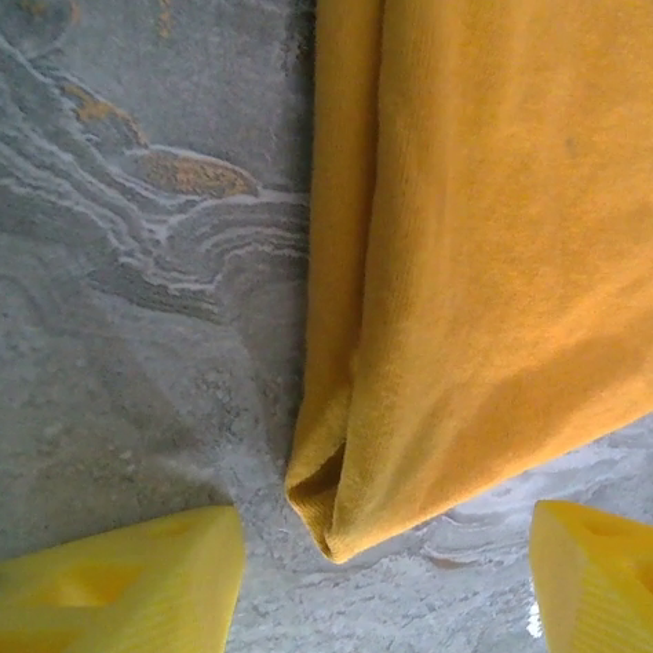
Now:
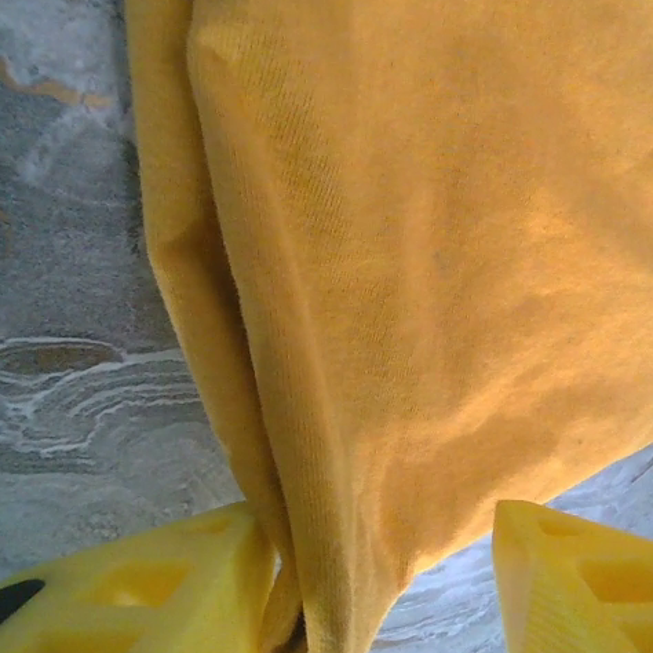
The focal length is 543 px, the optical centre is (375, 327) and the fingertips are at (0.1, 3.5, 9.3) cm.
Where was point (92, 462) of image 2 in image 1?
[216, 309]
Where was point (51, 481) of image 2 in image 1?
[175, 323]
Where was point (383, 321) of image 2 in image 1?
[516, 202]
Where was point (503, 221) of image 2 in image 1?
[632, 113]
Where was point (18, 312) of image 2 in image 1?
[165, 114]
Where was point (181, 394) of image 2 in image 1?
[306, 247]
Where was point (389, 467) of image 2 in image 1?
[498, 365]
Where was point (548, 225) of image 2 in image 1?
out of view
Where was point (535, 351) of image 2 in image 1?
[640, 262]
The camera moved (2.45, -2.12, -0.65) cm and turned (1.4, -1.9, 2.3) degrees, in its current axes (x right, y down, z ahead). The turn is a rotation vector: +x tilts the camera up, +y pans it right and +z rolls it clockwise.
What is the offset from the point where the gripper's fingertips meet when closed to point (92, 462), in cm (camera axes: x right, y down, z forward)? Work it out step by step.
Same point in image 1: (216, 309)
Lens distortion: small
Corrected for the turn = (216, 309) rotated by (-1.4, 1.9, -2.3) degrees = (235, 328)
Shift in x = 235 - 92 = 143 px
Pixels from centre = 235 - 375 = -140 px
Depth = (focal length * move right - pixels from centre * move ahead) / shift = (543 * 2.45 - (-140) * (-0.65)) / 143 = (1330.35 - 91) / 143 = 1239.35 / 143 = 8.7 cm
Right of the camera = (x - centre x) * depth / focal length = (92 - 375) * 8.7 / 543 = -4.5 cm
Down from the camera = (y - centre y) * depth / focal length = (462 - 327) * 8.7 / 543 = 2.2 cm
Offset = (right, down, depth) - fingertips = (-4.5, 2.2, 8.7) - (0.1, 3.5, 9.3) = (-4.6, -1.3, -0.6) cm
Between the fingers? maybe
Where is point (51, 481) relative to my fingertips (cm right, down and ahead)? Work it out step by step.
Same point in image 1: (175, 323)
Lens distortion: small
Corrected for the turn = (175, 323) rotated by (-1.4, 1.9, -2.3) degrees = (195, 344)
Shift in x = 195 - 51 = 144 px
Pixels from centre = 195 - 375 = -180 px
Depth = (focal length * move right - pixels from centre * move ahead) / shift = (543 * 2.45 - (-180) * (-0.65)) / 144 = (1330.35 - 117) / 144 = 1213.35 / 144 = 8.4 cm
Right of the camera = (x - centre x) * depth / focal length = (51 - 375) * 8.4 / 543 = -5.0 cm
Down from the camera = (y - centre y) * depth / focal length = (481 - 327) * 8.4 / 543 = 2.4 cm
Offset = (right, down, depth) - fingertips = (-5.0, 2.4, 8.4) - (0.1, 3.5, 9.3) = (-5.1, -1.1, -0.9) cm
Between the fingers? no
